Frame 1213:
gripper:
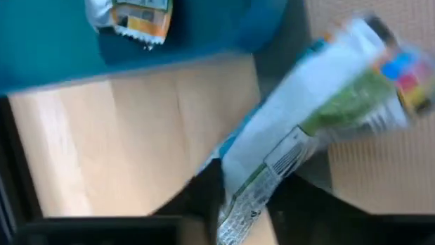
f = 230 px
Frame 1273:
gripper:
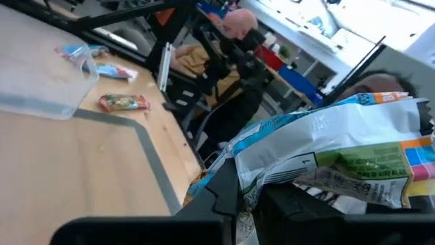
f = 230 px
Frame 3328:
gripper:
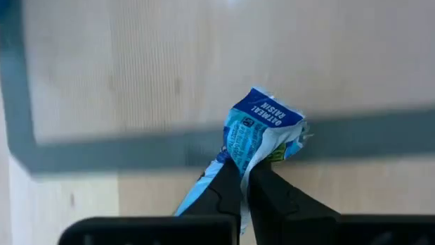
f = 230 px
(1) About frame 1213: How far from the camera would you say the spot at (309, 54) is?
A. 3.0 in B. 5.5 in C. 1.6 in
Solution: A
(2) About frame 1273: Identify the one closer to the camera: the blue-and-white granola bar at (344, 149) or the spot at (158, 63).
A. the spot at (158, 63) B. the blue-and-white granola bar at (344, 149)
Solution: B
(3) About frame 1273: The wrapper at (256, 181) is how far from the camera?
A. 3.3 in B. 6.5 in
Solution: A
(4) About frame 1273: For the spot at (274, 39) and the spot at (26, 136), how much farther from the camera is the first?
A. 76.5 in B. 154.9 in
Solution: B
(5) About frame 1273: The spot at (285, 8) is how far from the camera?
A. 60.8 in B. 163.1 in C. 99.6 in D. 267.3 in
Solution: B
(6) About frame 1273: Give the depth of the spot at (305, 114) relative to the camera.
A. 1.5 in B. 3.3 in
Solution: B
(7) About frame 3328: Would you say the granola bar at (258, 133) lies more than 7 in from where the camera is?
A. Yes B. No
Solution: B
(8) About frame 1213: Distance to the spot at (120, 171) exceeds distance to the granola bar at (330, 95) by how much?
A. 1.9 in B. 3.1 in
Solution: B
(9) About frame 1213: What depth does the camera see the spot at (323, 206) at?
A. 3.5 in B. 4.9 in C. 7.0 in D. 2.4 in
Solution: D
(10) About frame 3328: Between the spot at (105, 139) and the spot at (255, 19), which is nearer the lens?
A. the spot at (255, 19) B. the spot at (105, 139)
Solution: A
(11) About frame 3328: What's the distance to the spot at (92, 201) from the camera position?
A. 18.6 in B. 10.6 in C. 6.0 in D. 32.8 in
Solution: C
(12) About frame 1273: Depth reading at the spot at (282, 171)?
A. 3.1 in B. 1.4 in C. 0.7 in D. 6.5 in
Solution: A
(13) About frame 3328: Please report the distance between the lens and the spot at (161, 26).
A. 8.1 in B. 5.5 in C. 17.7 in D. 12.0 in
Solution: B
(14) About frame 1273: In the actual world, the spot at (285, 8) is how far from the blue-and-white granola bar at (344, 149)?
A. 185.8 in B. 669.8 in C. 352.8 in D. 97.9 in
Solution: A
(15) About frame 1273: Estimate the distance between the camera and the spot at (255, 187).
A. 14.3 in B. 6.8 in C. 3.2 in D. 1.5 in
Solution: C
